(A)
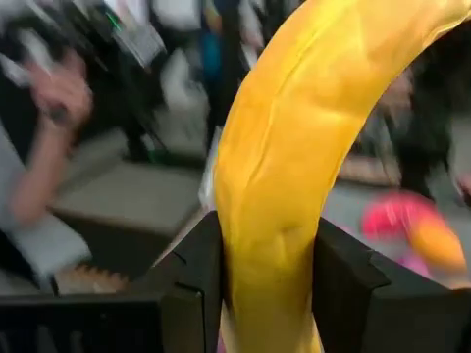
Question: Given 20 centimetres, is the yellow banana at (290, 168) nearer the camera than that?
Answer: Yes.

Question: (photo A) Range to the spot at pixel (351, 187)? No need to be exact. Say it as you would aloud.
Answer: Sixty-six centimetres.

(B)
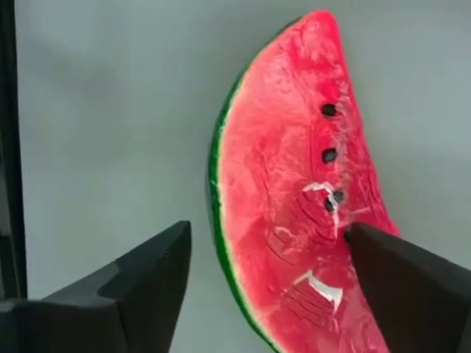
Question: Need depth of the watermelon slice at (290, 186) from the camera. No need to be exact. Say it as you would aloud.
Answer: Ten centimetres.

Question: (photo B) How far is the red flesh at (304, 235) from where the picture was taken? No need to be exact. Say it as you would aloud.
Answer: Ten centimetres.

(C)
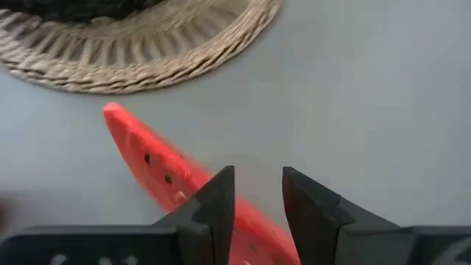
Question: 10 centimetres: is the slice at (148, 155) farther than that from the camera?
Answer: Yes.

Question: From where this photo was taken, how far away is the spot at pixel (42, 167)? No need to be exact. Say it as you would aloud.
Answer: Nineteen centimetres.

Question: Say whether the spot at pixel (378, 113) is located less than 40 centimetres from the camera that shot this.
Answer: Yes.

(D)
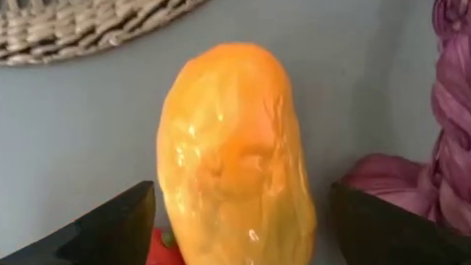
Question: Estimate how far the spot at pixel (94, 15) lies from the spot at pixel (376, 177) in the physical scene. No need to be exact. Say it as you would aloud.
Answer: Fifteen centimetres.

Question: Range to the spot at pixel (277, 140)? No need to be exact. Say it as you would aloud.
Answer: Twelve centimetres.

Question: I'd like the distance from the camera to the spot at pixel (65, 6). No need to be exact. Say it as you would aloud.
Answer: Sixteen centimetres.

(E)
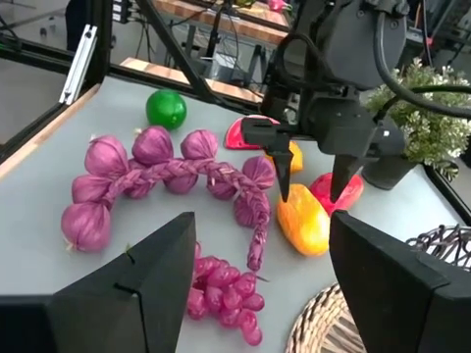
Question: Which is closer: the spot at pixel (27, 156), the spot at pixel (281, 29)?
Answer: The spot at pixel (27, 156).

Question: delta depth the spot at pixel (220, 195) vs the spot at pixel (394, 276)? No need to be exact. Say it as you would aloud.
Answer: Thirty-six centimetres.

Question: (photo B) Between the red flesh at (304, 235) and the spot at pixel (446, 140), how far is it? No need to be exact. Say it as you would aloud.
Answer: Seven centimetres.

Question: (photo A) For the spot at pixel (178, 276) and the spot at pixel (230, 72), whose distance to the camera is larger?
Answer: The spot at pixel (230, 72).

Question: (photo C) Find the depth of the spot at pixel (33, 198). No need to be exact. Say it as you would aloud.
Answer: Eighteen centimetres.

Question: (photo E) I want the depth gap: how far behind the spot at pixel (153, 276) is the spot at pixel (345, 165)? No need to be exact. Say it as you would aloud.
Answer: Thirty-one centimetres.

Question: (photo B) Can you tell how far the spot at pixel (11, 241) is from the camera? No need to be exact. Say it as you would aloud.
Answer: Fifteen centimetres.

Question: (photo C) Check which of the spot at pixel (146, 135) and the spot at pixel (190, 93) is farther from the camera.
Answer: The spot at pixel (190, 93).

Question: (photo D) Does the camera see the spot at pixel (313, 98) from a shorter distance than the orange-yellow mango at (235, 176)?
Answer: No.

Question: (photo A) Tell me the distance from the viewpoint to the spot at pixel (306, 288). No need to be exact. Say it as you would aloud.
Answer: Nine centimetres.

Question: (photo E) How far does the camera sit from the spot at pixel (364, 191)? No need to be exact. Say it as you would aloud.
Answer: Fifty-six centimetres.

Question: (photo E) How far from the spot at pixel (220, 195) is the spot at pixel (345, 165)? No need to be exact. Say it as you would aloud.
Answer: Seventeen centimetres.

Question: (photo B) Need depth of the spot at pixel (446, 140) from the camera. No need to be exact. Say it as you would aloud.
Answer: Twelve centimetres.

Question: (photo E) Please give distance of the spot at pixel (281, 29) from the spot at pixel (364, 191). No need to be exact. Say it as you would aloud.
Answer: One hundred eight centimetres.

